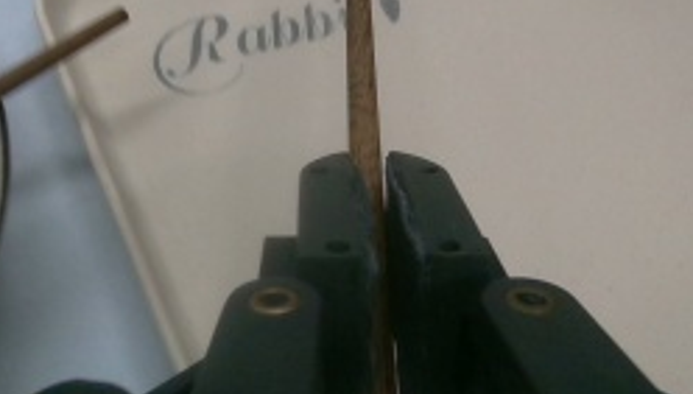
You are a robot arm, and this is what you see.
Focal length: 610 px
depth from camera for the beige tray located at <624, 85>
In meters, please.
0.246 m
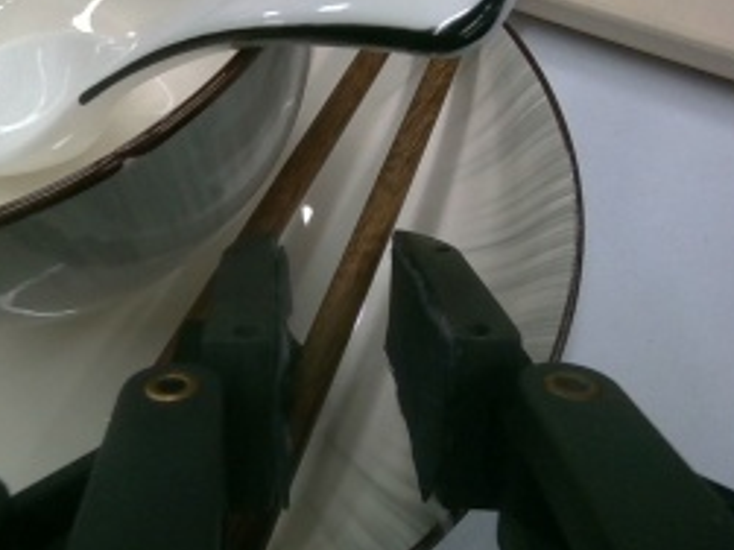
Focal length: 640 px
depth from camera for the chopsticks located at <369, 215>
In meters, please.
0.124 m
